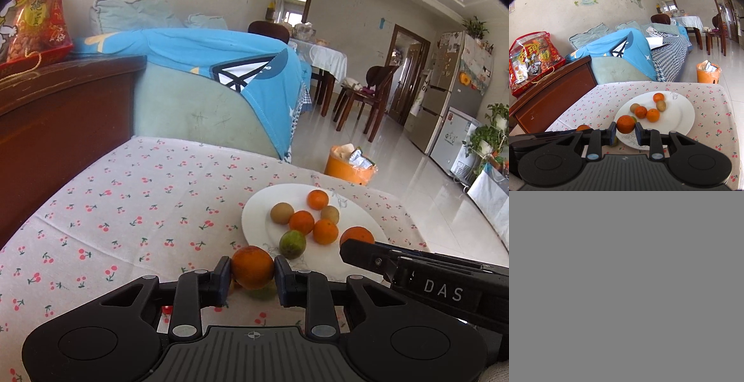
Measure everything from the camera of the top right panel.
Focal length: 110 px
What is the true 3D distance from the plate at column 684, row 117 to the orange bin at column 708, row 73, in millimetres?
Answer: Just about 527 mm.
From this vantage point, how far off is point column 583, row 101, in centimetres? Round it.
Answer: Looks like 46 cm.
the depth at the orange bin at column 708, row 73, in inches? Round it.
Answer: Approximately 20 in.
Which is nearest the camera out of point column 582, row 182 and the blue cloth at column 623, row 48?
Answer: Going with point column 582, row 182.
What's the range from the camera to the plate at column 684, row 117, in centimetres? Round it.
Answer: I'd estimate 22 cm.
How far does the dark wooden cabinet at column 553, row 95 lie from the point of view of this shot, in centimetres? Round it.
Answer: 40 cm or so.
